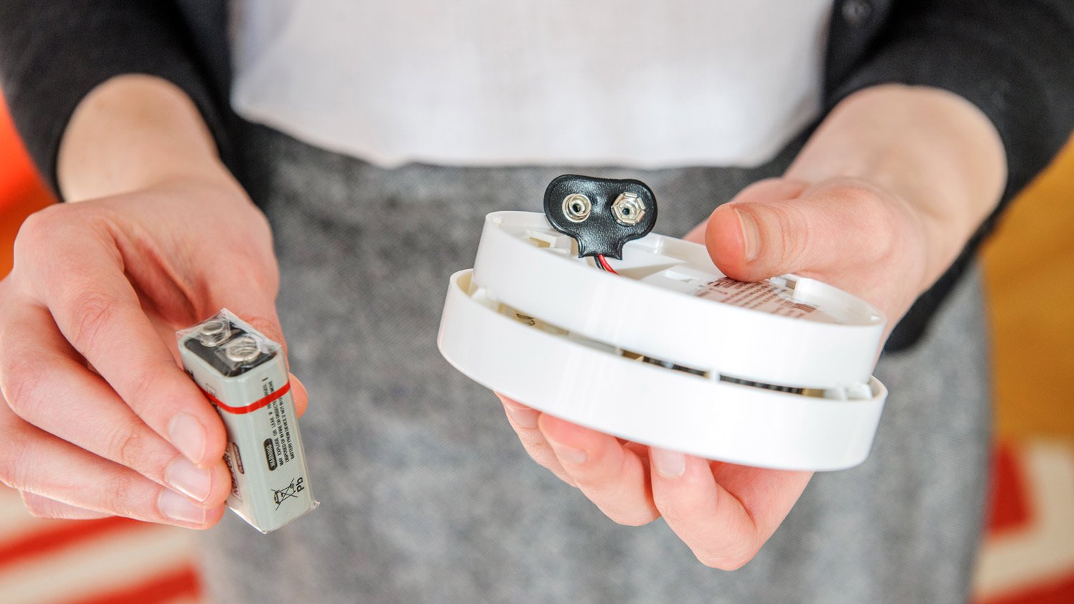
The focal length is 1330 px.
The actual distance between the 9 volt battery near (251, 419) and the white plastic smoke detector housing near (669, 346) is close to 4 inches.
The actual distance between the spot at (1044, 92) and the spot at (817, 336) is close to 8 inches.
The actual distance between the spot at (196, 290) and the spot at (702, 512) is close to 5 inches.
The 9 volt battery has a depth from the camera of 12 inches.
